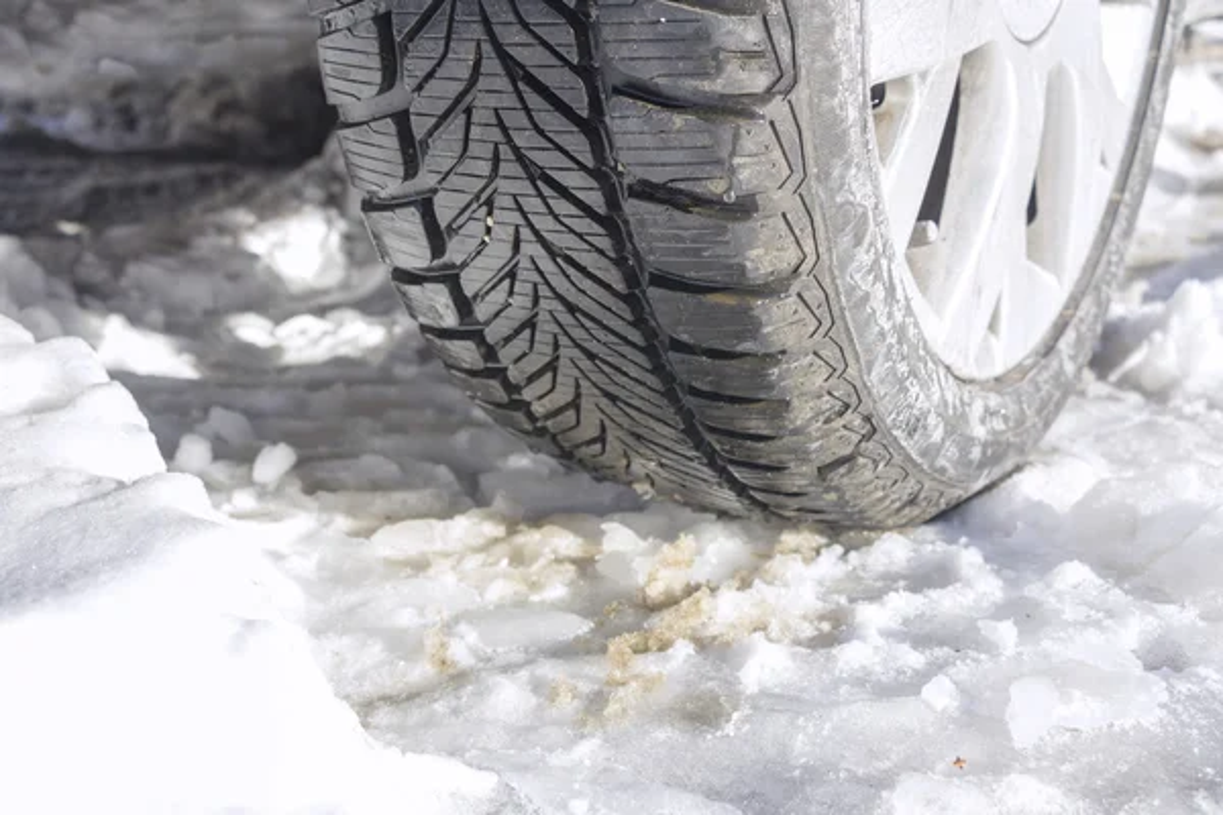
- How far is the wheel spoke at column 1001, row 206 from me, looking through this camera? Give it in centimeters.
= 90.6
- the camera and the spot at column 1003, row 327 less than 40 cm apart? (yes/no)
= no
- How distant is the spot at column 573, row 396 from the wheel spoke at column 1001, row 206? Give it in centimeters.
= 21.9
